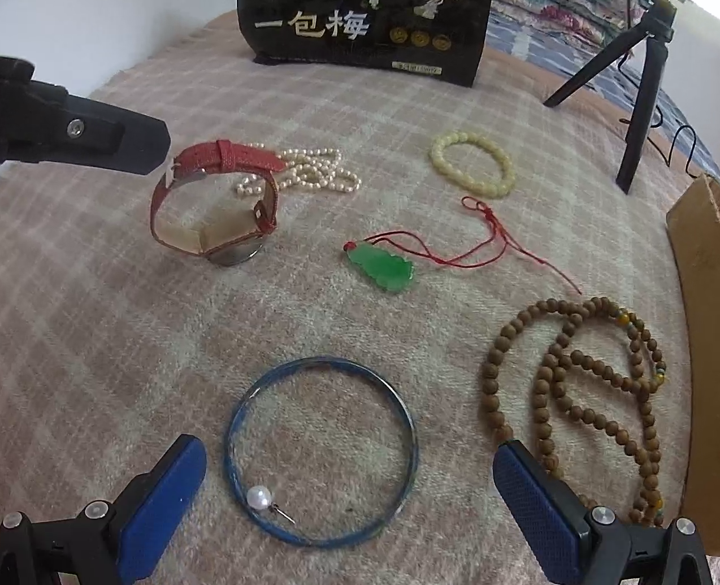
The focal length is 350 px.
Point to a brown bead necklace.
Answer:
(581, 373)

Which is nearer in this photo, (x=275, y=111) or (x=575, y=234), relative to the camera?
(x=575, y=234)

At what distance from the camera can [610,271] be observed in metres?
0.167

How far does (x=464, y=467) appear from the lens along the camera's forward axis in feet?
0.362

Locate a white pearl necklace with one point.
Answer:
(309, 170)

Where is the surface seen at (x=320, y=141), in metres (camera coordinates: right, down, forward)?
(-0.025, -0.099, 0.209)

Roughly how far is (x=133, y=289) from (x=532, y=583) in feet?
0.720

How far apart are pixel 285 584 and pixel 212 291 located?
123 millimetres

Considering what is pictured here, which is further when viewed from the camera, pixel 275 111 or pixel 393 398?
pixel 275 111

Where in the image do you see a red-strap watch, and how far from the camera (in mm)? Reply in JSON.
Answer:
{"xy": [216, 201], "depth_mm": 176}

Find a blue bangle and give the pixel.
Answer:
[324, 447]

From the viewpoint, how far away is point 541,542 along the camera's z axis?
62 millimetres

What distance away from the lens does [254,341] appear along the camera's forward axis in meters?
0.134

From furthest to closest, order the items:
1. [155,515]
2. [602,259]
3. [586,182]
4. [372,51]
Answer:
[372,51] → [586,182] → [602,259] → [155,515]

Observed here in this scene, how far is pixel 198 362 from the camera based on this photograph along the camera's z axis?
128 mm

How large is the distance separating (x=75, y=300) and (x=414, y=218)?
186mm

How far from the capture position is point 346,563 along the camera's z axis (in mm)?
91

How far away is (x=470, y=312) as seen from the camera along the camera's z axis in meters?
0.145

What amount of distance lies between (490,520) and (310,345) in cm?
9.7

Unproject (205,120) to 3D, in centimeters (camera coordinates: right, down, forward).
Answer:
(-11.5, -13.6, 22.6)

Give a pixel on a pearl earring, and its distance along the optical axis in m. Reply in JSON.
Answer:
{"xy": [259, 498], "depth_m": 0.098}

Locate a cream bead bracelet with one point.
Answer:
(473, 161)

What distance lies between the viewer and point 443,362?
0.132 meters
